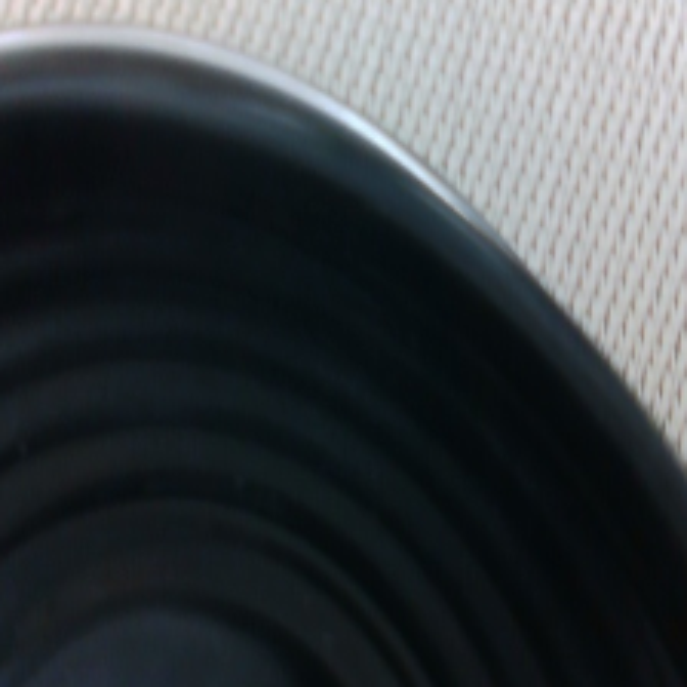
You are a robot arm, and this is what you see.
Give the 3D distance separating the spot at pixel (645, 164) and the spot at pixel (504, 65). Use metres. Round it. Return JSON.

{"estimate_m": 0.02}

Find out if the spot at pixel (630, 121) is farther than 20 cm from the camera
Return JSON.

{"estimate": false}

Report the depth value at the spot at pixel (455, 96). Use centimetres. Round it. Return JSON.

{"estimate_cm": 11}

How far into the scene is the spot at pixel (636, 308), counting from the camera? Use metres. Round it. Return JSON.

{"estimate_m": 0.11}

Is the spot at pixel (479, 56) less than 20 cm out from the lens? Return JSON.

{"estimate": true}

